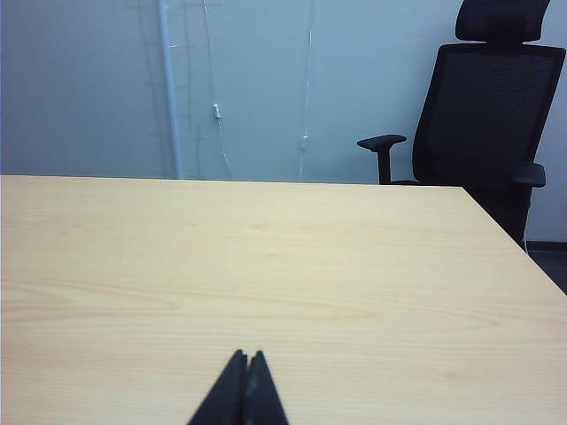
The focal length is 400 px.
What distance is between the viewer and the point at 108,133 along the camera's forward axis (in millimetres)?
2043

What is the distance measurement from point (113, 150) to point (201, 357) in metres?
1.968

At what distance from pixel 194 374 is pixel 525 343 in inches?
11.35

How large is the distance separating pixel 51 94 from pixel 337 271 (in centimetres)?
204.8

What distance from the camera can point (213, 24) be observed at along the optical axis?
1.819 metres

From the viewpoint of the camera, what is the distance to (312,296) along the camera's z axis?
1.386 feet

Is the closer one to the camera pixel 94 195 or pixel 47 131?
pixel 94 195

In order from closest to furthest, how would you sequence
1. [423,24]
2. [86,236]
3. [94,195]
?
[86,236] → [94,195] → [423,24]

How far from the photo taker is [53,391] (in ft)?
1.007

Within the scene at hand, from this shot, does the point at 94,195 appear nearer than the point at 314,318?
No

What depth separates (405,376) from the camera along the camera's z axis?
1.061 ft

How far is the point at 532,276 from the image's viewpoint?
18.10 inches

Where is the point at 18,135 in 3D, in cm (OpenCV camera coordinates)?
(-138.2, -38.9, 206.5)

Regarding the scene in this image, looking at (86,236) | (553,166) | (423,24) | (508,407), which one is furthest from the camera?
(553,166)

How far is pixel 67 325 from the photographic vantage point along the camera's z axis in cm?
37.8

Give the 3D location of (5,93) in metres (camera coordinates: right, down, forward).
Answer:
(-1.397, -0.582, 1.990)

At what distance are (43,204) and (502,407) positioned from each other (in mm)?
667

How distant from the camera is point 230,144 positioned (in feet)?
6.643

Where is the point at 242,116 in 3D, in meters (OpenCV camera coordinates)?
(-0.226, -0.463, 1.967)

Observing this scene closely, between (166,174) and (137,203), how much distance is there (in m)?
1.521

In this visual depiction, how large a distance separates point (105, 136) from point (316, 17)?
3.883ft

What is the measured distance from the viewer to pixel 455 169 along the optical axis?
65.82 inches
